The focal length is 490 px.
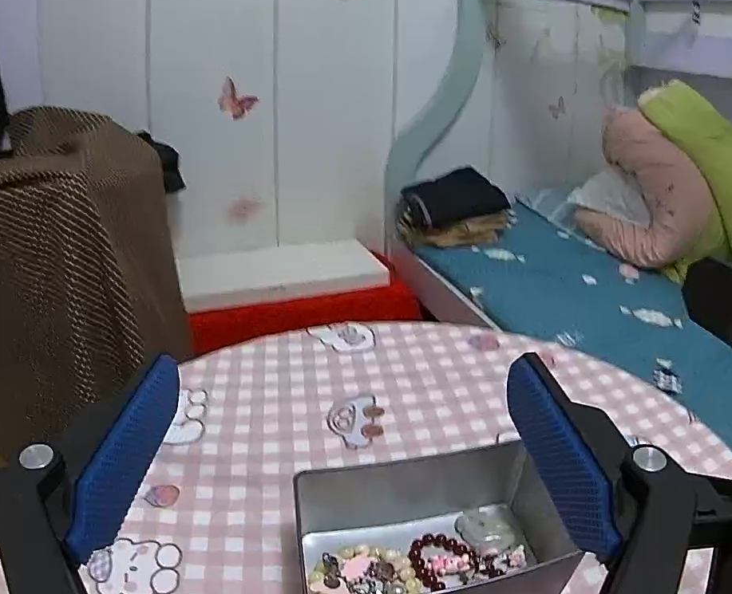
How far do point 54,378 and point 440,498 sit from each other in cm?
76.1

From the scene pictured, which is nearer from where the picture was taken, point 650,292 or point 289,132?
point 650,292

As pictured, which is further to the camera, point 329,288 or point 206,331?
point 329,288

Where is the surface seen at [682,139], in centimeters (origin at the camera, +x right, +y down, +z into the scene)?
(98.0, -44.3, 122.0)

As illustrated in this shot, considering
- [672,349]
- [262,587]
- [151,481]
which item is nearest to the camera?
[262,587]

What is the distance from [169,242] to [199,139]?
0.439 meters

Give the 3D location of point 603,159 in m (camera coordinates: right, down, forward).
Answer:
(1.045, -0.566, 1.905)

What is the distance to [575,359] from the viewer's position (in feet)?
1.570

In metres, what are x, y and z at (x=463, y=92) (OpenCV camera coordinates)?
(0.345, -0.699, 1.568)

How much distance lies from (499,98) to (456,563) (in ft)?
5.533

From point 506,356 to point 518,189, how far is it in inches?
58.73

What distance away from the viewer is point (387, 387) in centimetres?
45.3

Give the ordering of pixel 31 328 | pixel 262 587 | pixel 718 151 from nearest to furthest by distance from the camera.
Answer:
pixel 262 587 → pixel 31 328 → pixel 718 151

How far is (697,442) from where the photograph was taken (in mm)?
343

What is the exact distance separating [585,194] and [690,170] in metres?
0.399

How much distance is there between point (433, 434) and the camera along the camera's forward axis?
0.392 metres

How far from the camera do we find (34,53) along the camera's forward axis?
3.428 feet

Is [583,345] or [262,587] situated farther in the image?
[583,345]

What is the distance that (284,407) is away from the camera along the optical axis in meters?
0.422

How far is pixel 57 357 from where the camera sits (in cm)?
73.5

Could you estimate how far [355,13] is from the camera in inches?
53.72

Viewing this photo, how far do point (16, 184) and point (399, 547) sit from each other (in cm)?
76.4

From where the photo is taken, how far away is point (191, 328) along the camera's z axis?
49.15 inches
